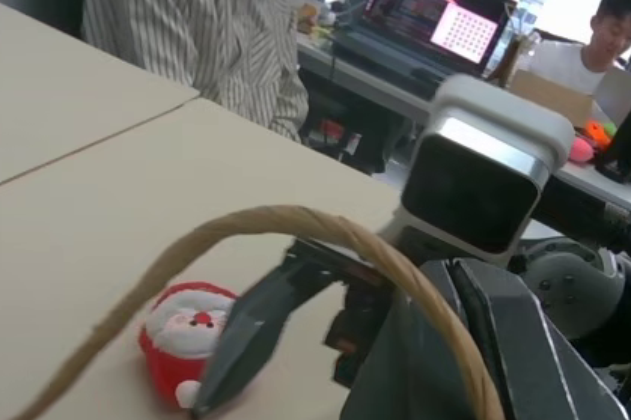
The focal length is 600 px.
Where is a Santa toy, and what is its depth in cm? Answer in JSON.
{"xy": [185, 339], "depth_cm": 30.3}
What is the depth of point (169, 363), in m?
0.296
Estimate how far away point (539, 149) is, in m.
0.186
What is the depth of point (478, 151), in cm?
17.9
